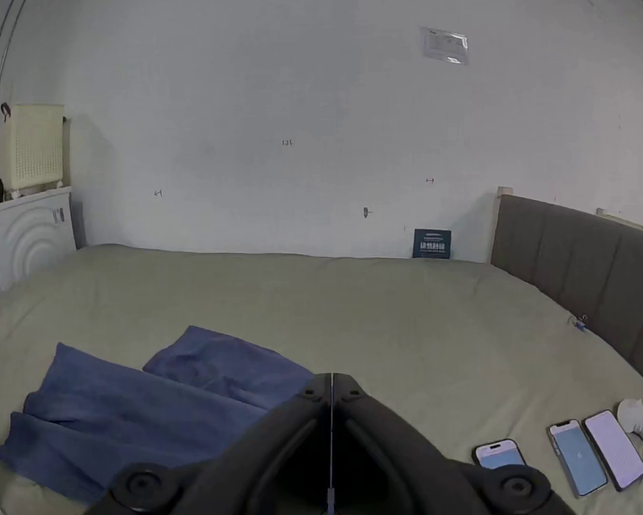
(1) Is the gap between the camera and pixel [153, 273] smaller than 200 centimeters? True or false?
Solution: true
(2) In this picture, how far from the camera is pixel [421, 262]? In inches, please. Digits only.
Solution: 41.3
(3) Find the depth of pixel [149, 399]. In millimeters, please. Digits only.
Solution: 326
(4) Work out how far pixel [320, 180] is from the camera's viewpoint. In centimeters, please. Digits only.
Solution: 107.7
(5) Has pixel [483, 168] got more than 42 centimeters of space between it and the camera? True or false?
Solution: true
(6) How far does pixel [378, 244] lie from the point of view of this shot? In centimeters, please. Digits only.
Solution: 114.3
